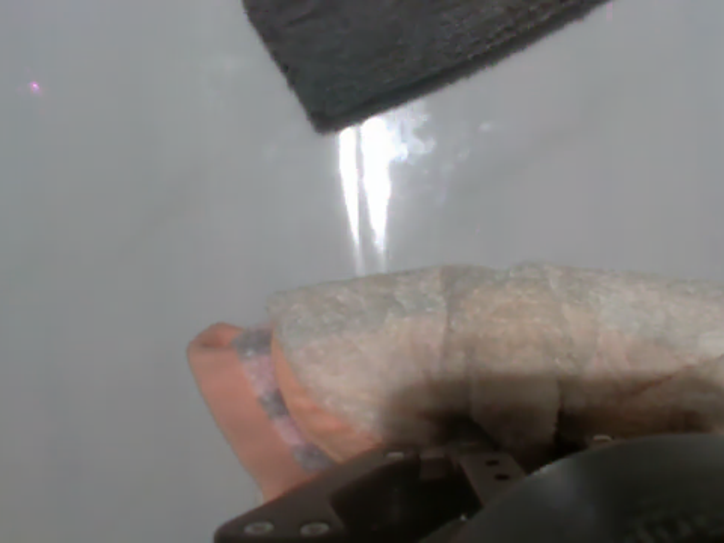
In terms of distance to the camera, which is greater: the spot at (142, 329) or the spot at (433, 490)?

The spot at (142, 329), by depth.

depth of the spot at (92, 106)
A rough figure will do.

Depth: 28 cm.

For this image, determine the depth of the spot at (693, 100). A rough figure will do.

The camera is 27 cm from the spot at (693, 100).

